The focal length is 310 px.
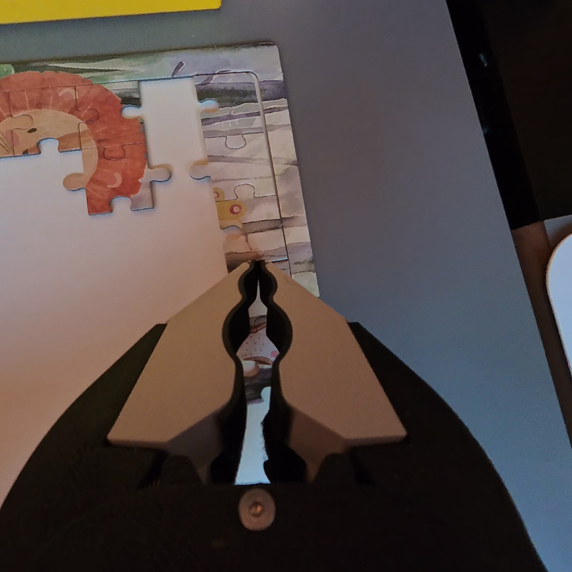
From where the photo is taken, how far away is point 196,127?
0.523ft

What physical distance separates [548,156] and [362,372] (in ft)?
0.622

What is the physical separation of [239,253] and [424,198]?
10.3cm

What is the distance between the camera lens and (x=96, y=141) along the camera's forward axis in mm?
151

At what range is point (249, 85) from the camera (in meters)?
0.166

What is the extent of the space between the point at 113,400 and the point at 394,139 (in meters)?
0.179

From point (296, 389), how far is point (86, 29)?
0.207 m

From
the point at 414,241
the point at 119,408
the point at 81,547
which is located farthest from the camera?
the point at 414,241

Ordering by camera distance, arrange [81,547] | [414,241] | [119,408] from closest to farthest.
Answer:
[81,547], [119,408], [414,241]

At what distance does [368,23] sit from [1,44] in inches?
7.59

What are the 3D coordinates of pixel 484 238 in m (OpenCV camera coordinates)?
(0.104, -0.025, 0.177)

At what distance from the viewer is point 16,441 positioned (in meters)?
0.130

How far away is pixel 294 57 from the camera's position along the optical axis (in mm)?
172

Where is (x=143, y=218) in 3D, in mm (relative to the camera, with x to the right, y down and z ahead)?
(-72, -33, 151)

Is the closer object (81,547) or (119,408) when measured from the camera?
(81,547)

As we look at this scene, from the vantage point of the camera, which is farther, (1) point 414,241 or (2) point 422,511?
(1) point 414,241

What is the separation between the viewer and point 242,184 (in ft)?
0.524

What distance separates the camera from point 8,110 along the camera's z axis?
14.6cm

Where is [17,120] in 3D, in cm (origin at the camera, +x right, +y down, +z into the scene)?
(-13.4, -8.2, 14.6)

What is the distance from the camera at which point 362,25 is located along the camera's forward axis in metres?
0.180

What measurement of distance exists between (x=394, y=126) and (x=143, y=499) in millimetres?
193

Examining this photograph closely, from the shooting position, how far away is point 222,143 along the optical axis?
16.1 centimetres
